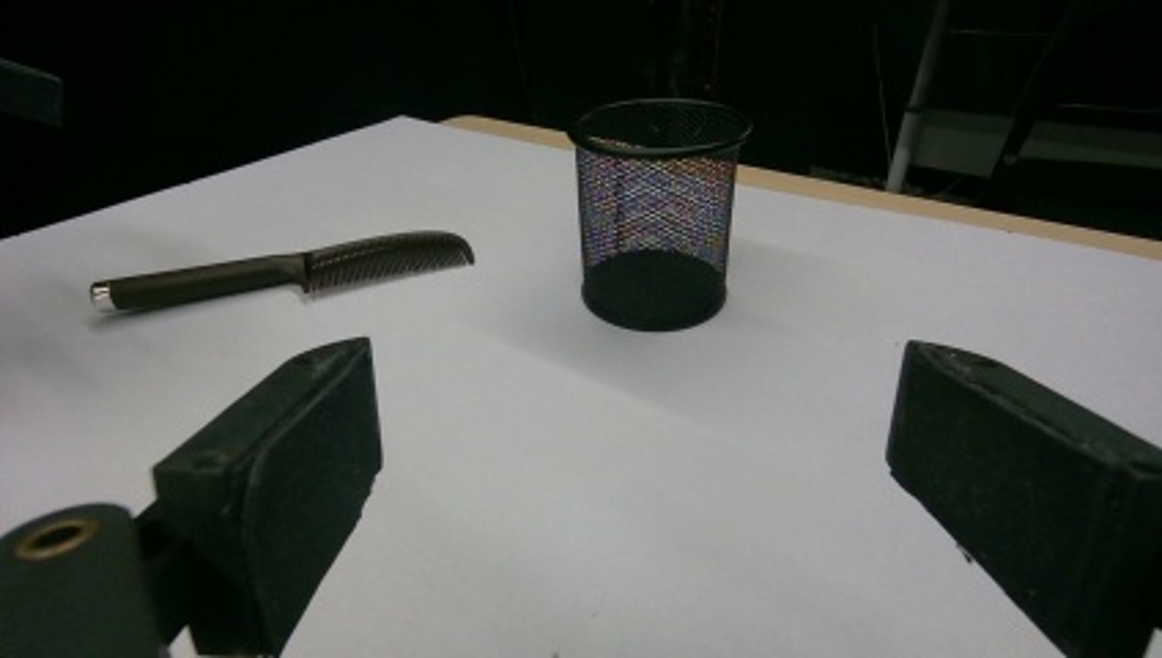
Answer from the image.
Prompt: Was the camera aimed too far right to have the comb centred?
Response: Yes.

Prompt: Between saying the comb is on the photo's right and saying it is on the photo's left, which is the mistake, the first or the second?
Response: The first.

